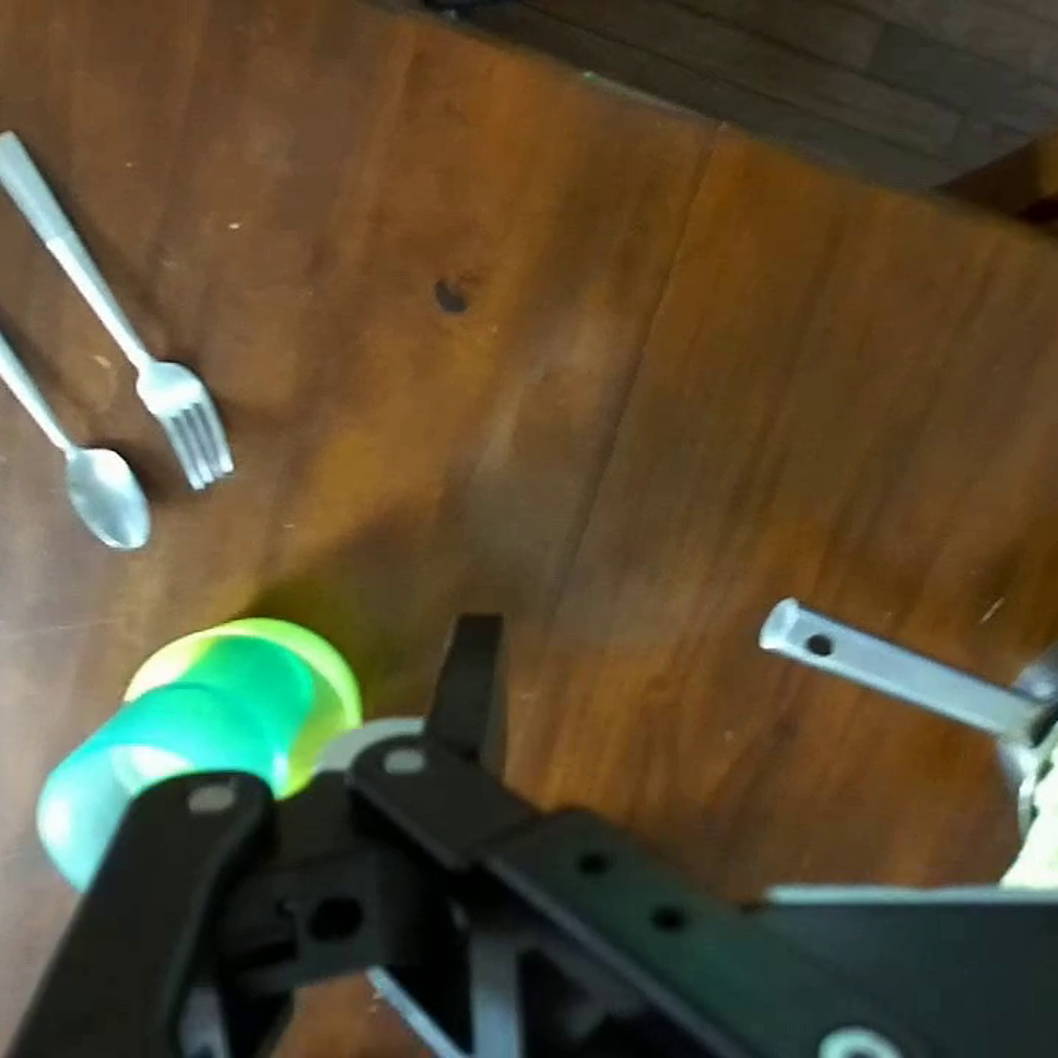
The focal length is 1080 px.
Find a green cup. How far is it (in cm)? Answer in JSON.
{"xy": [244, 692], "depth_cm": 49.5}
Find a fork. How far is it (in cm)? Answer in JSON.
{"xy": [172, 391], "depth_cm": 54.0}
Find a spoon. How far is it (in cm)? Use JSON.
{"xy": [100, 482], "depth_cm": 55.6}
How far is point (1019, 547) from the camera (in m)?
0.554
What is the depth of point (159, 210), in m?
0.520
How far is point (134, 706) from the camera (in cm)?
47.3
